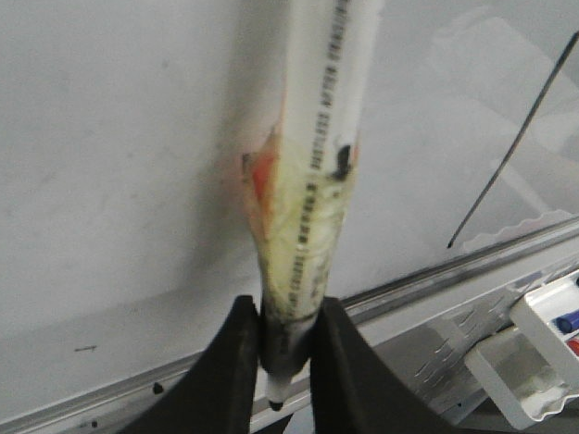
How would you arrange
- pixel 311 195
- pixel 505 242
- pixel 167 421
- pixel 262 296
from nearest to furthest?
pixel 167 421
pixel 311 195
pixel 262 296
pixel 505 242

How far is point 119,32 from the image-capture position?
72 millimetres

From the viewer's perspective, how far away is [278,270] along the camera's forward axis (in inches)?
3.83

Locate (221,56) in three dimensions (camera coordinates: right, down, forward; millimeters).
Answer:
(-12, -29, 83)

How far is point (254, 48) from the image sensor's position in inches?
3.37

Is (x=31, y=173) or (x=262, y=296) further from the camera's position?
(x=262, y=296)

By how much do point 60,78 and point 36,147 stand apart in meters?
0.01

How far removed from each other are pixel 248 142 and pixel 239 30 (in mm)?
26

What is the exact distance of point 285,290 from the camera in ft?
0.33

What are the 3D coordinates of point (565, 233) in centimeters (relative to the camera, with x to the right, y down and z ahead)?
(18.0, 1.1, 30.1)

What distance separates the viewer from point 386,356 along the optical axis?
1.072 feet

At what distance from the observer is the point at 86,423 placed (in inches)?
5.85

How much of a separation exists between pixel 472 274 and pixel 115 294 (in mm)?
202

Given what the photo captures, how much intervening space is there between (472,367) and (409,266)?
13.42 inches

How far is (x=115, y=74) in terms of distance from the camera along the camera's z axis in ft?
0.25

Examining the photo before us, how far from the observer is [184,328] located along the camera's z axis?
14.6 centimetres

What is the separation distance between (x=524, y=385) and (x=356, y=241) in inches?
16.59

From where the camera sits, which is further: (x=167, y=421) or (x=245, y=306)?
(x=245, y=306)

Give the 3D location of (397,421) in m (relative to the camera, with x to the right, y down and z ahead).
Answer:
(0.016, 0.029, 0.067)

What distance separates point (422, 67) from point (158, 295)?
9.2 cm

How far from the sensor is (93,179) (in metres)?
0.09

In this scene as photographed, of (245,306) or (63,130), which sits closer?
(63,130)

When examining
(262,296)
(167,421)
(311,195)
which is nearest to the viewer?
(167,421)
